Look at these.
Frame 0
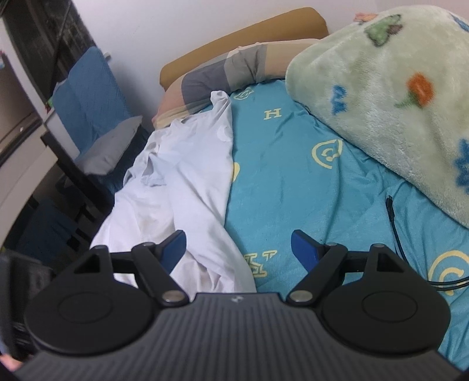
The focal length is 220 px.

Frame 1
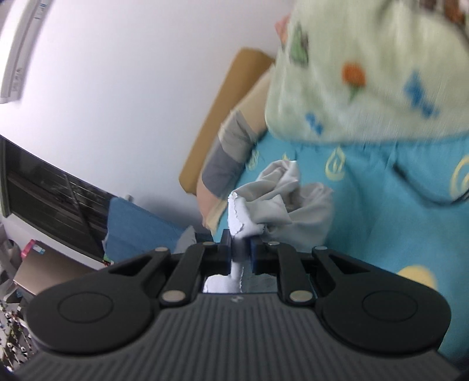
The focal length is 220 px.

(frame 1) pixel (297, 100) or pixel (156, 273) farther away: Pixel (297, 100)
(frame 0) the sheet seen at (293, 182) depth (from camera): 31.5 cm
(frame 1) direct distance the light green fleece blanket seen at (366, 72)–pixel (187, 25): 105.6 cm
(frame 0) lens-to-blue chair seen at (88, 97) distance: 96.3 cm
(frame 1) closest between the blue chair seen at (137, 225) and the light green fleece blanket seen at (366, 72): The light green fleece blanket
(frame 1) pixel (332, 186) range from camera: 38.2 cm
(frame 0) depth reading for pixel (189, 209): 32.0 cm
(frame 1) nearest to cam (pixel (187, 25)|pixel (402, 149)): Pixel (402, 149)
